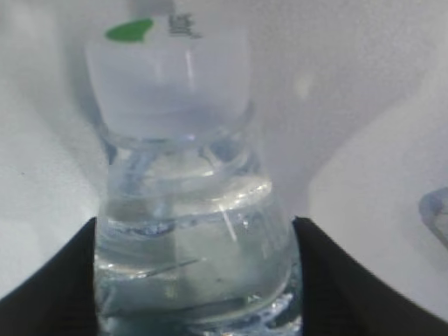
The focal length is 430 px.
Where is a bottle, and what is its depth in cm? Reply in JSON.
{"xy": [198, 269], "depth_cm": 10.2}
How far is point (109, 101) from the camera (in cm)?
12.0
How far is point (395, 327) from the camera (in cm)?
7.0
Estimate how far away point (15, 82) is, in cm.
12.0
